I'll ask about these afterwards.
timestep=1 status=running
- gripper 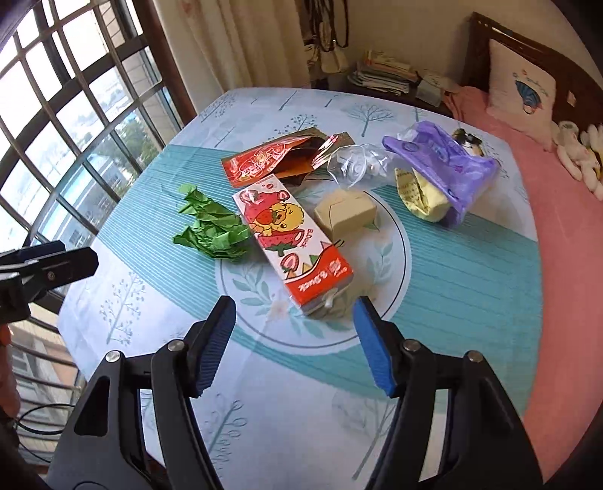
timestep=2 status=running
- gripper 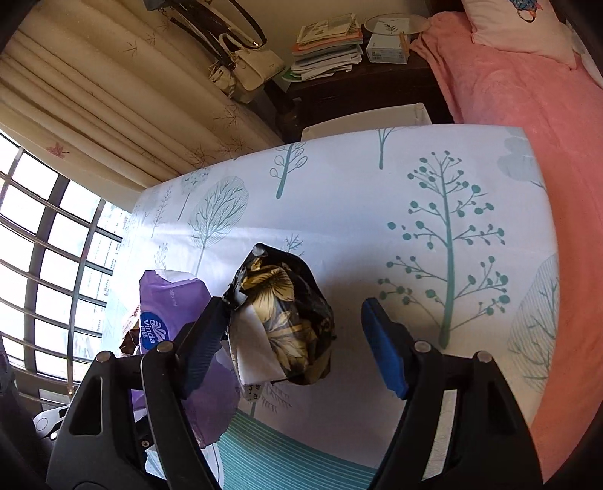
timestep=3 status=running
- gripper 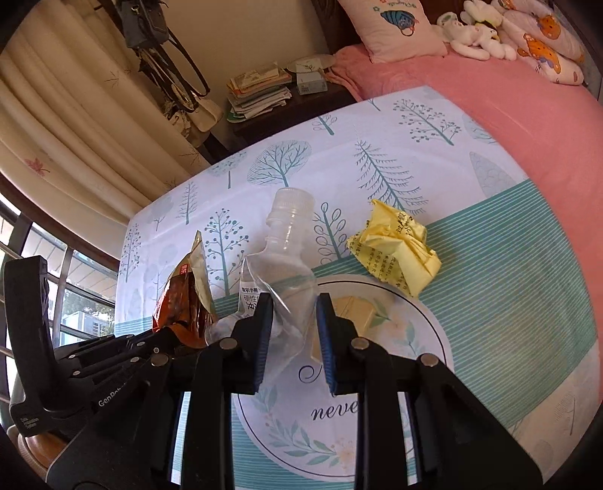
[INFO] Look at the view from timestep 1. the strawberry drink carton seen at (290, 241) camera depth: 18.8 cm.
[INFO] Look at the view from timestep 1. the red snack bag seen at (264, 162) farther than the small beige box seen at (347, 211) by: 4.4 cm.
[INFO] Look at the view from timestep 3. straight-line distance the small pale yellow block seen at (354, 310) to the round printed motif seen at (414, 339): 6.0 cm.
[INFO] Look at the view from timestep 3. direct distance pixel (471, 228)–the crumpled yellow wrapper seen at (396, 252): 9.8 cm.
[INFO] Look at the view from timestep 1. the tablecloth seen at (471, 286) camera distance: 17.7 cm.
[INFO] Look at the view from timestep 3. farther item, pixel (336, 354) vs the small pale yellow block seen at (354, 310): The small pale yellow block seen at (354, 310).
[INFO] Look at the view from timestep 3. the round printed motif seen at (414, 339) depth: 15.6 cm.
